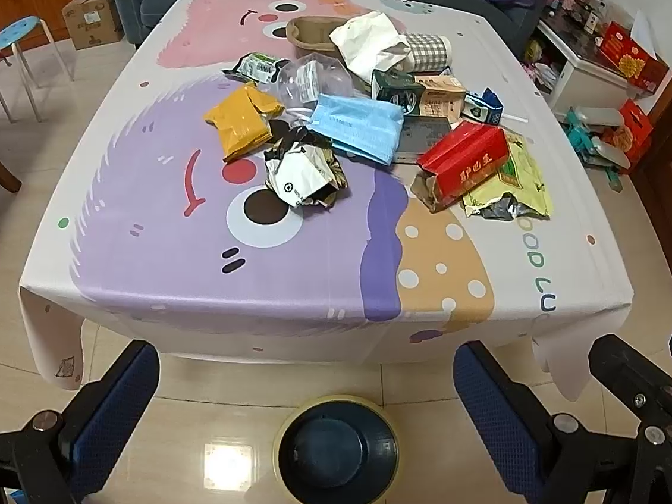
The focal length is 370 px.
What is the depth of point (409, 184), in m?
0.349
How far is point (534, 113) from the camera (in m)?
0.439
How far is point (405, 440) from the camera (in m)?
0.794
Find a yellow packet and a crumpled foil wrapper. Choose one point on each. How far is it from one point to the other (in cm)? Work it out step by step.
Yellow packet: pixel (242, 126), depth ~ 34.6 cm
Crumpled foil wrapper: pixel (304, 177), depth ~ 29.2 cm
Difference in the image plane ~ 8.7 cm
Depth difference = 34.6 - 29.2 = 5.4 cm
Straight-line distance = sqrt(difference in the image plane**2 + depth difference**2) = sqrt(8.7**2 + 5.4**2) = 10.2 cm
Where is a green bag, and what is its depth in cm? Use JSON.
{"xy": [512, 191], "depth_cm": 32.0}
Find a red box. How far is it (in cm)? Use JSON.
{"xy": [468, 159], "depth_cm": 29.4}
